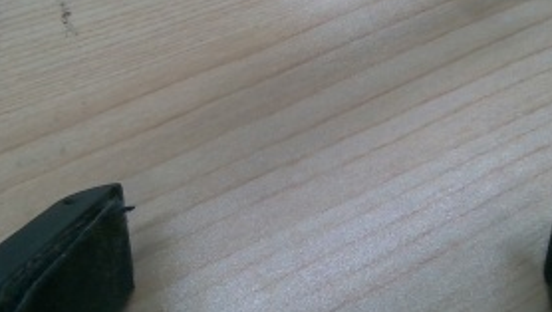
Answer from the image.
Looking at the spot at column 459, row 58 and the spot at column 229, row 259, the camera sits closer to the spot at column 229, row 259.
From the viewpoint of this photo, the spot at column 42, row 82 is 0.125 meters away.
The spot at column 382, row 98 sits 0.118 meters from the camera.
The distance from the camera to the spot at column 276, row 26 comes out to 0.132 meters.
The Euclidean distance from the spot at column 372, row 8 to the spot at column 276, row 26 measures 0.030 meters.
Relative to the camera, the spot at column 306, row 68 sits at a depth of 0.124 meters.
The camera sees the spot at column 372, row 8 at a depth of 0.134 meters.
